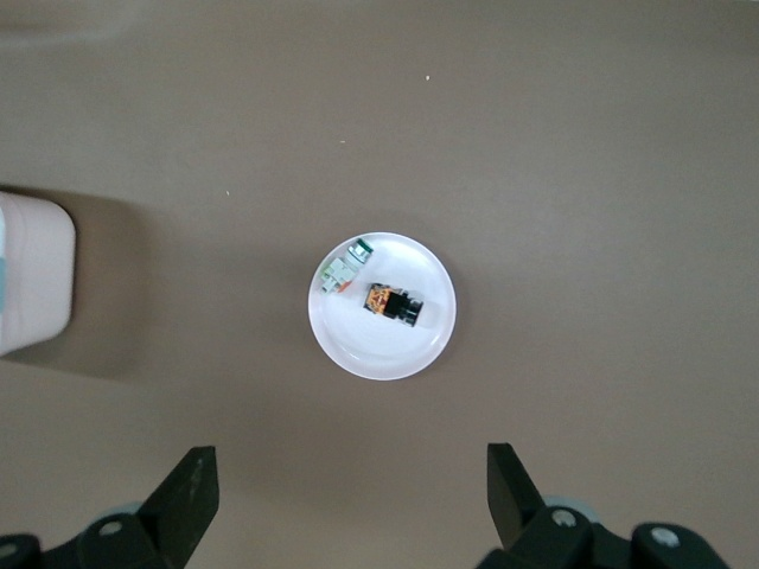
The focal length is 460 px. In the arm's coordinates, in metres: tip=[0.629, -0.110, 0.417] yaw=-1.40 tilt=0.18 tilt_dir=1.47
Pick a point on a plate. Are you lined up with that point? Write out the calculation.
Plate: at (372, 346)
Spot straight below the gripper: (428, 311)
Offset right in the image: about -0.071 m
Offset up in the image: about -0.047 m
Image right, in the arm's axes = (cos(yaw), sin(yaw)) = (cos(-1.40), sin(-1.40)) = (0.170, -0.985)
Image up, in the arm's axes = (-sin(yaw), cos(yaw)) = (0.985, 0.170)
Move = offset right * image right + offset up * image up = -0.071 * (0.170, -0.985) + (-0.047) * (0.985, 0.170) = (-0.058, 0.062) m
Target = tip + move = (0.629, -0.110) + (-0.058, 0.062) = (0.571, -0.048) m
Length of the move = sqrt((-0.058)^2 + 0.062^2) = 0.085 m
Lined up (within 0.02 m)? 0.085 >= 0.02, so no
